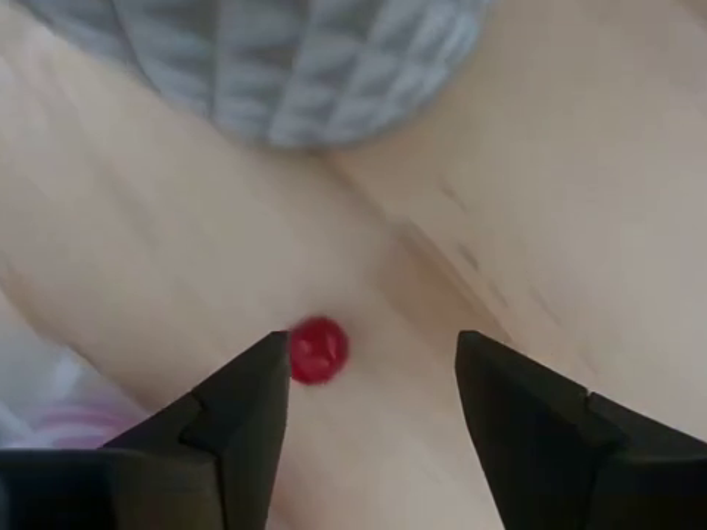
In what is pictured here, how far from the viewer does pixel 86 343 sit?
7.47 inches

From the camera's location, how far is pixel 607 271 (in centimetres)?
15.8

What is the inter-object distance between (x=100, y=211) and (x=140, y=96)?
48mm

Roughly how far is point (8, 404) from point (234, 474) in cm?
19.0

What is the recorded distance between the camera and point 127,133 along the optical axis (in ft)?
0.610

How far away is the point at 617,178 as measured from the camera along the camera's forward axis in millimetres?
157

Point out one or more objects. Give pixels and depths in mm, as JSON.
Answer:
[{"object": "white plant pot", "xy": [265, 59], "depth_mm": 98}]

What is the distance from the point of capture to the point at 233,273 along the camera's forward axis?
7.04 inches

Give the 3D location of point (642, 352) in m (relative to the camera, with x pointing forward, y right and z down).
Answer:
(0.157, 0.094, 0.028)

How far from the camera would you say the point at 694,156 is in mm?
154

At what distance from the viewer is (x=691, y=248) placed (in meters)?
0.154

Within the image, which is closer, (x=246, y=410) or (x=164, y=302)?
(x=246, y=410)

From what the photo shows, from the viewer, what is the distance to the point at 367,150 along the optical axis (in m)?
0.170

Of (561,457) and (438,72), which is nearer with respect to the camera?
(561,457)

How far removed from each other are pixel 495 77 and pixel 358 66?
7.3 centimetres

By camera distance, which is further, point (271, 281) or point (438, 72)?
point (271, 281)

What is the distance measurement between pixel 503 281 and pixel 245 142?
0.347 ft

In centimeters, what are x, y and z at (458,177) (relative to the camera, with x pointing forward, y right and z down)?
(16.5, 3.6, -3.0)
